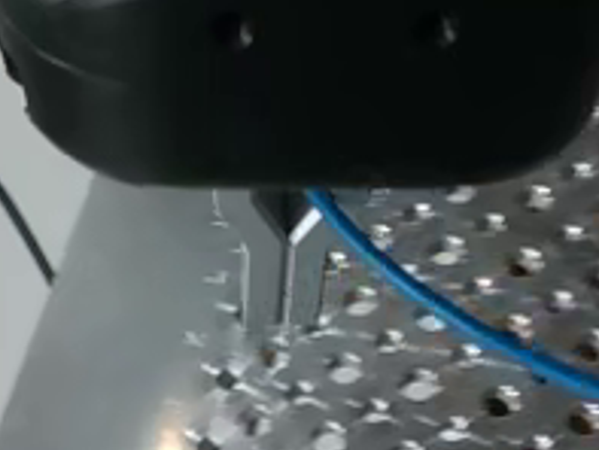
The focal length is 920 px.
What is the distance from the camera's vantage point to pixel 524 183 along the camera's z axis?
0.27 metres

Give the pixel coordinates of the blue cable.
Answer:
(533, 357)

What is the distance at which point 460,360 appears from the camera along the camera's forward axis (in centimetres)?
24.9

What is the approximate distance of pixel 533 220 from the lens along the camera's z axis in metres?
0.26

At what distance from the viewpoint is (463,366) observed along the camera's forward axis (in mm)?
248

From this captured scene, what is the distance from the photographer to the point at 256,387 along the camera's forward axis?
0.25 meters

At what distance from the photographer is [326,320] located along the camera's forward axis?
25.8 centimetres

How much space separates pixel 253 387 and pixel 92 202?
8.2cm

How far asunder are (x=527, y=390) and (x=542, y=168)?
0.07 m

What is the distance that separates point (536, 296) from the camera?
0.832 ft

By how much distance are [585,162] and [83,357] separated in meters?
0.15

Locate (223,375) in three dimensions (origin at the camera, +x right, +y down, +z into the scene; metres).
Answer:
(-0.021, 0.042, 0.256)

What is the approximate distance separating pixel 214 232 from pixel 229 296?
2.2cm

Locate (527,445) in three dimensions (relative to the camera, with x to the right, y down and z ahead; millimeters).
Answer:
(57, 55, 236)

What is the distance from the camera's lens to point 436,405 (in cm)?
24.4
